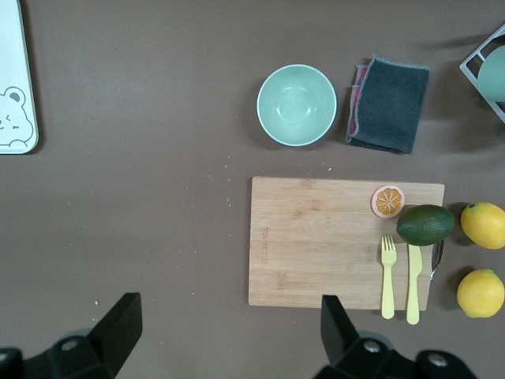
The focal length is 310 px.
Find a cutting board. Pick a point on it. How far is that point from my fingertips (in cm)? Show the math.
Where the fingertips would meet: pixel (234, 302), depth ≈ 16.4 cm
Cutting board: pixel (339, 241), depth ≈ 53.7 cm
Forward = object depth - fingertip depth = 53.7 - 16.4 = 37.3 cm
Right of the fingertips ≈ 16.1 cm
Down from the fingertips ≈ 2.9 cm
Straight-line distance = √(forward² + right² + down²) = √(37.3² + 16.1² + 2.9²) = 40.7 cm
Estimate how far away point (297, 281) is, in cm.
55.2
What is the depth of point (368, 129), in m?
0.47
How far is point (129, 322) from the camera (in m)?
0.14
